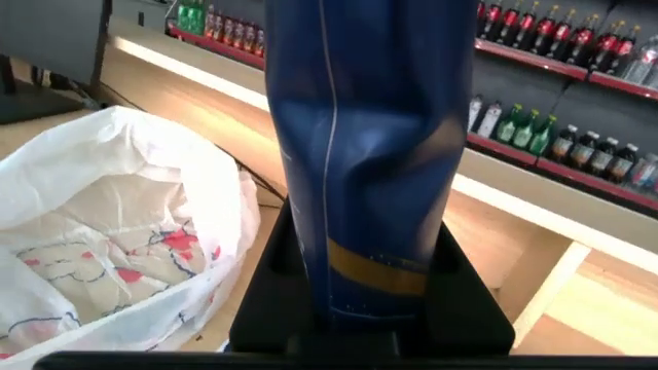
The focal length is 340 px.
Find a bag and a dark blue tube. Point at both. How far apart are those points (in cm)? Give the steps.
Bag: at (131, 219), depth ≈ 43.2 cm
Dark blue tube: at (371, 57), depth ≈ 4.5 cm
Offset in the image plane ≈ 25.9 cm
Depth offset = 43.2 - 4.5 = 38.7 cm
Straight-line distance = sqrt(offset in the image plane^2 + depth offset^2) = sqrt(25.9^2 + 38.7^2) = 46.6 cm
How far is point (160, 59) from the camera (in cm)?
48.8
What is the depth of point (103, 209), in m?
0.43
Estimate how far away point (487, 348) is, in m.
0.07
